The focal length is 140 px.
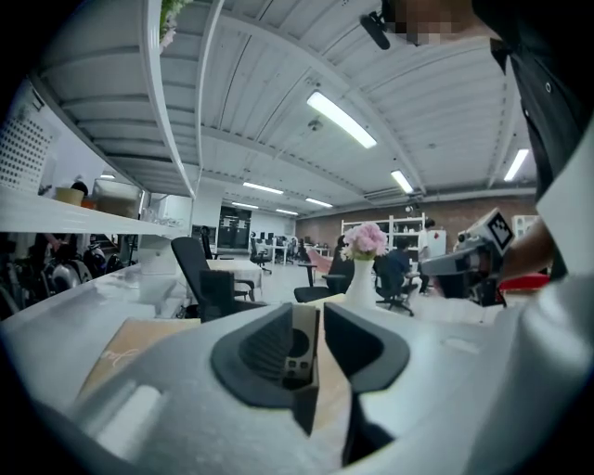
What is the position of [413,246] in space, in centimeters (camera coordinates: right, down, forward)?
(311.5, 32.0, 341.7)

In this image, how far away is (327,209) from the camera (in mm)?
5295

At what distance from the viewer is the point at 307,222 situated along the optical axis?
569.3cm

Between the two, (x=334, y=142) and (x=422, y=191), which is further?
(x=422, y=191)

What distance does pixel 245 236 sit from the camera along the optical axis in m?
4.896

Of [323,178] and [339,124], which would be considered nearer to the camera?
[339,124]

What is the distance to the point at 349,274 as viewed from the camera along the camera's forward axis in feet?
4.720

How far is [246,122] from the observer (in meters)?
1.884

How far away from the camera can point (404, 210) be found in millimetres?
4051

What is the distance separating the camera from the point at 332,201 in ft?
16.345

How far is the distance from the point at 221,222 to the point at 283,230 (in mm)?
2334

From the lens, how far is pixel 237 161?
3.098m

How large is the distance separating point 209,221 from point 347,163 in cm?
475.0

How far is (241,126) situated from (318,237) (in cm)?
441.1

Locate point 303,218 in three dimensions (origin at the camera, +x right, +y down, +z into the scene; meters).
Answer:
(-0.067, -0.677, 5.585)

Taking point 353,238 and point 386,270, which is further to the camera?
point 386,270

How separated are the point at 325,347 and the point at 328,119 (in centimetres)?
259.2
